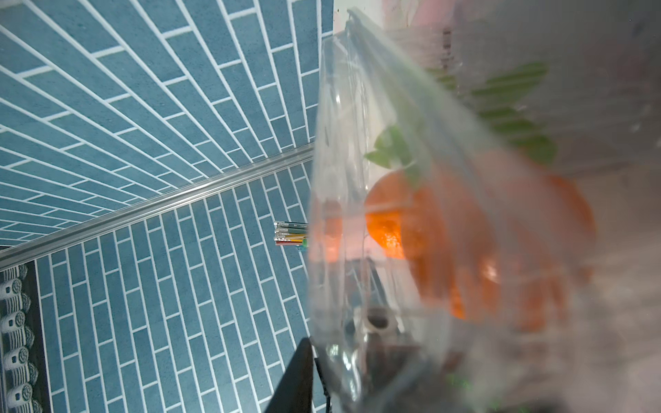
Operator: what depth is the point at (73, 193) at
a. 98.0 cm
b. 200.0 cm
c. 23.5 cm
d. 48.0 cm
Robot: d
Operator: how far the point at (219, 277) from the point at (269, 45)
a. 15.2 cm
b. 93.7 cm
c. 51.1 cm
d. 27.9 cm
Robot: c
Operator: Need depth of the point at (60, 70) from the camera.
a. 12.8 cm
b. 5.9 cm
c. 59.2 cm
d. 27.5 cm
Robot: d
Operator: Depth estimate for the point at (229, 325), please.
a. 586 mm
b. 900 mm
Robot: a
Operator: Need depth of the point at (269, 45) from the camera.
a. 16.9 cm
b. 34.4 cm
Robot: b
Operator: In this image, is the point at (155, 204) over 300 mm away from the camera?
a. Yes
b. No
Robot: a
